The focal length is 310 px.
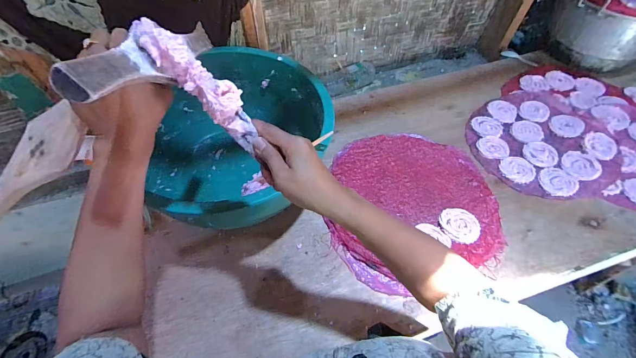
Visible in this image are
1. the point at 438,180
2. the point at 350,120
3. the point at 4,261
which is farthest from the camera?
the point at 4,261

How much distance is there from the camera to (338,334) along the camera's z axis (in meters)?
0.567

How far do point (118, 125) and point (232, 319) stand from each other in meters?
0.402

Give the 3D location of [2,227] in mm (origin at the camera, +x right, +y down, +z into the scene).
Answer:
(-913, 140, 910)

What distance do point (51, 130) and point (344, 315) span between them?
52.0 cm

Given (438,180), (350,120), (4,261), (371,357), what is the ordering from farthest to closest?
(4,261) → (350,120) → (438,180) → (371,357)

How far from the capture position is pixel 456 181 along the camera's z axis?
0.748 meters

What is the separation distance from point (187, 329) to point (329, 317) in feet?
0.841

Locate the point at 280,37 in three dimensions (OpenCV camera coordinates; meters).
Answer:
(-0.111, -0.417, 0.927)

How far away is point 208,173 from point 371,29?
68.1cm

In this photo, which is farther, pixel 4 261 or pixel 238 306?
pixel 4 261

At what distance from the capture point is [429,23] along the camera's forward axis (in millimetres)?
1060

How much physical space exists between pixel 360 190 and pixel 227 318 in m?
0.387

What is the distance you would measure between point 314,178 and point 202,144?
22.46 inches

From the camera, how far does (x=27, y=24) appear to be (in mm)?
579

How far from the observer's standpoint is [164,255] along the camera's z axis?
65.7 cm

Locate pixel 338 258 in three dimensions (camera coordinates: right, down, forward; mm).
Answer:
(42, 165, 652)

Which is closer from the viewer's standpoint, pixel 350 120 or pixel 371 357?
pixel 371 357

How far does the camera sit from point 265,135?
1.194 feet

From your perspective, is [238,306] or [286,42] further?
[286,42]

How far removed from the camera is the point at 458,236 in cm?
66.0

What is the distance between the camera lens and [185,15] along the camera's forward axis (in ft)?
2.204

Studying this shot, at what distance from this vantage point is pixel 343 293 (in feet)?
1.990
